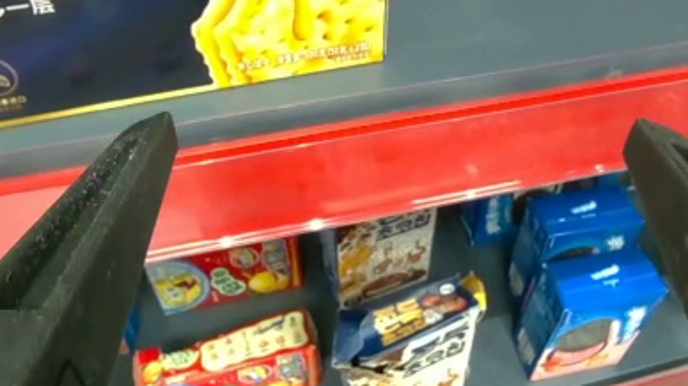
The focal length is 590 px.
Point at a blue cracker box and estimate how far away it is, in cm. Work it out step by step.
Pixel: (596, 294)
Edge pixels: (517, 327), (661, 297)
Span in the image = √((661 − 517)² + (327 − 297)²) = 147 px
Physical span ≈ 12.7 cm
Depth = focal length × physical span ÷ span in the image = 590 × 12.7 ÷ 147 = 51.0 cm
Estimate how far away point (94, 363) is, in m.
0.089
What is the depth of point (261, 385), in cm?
51.8
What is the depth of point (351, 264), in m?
0.554
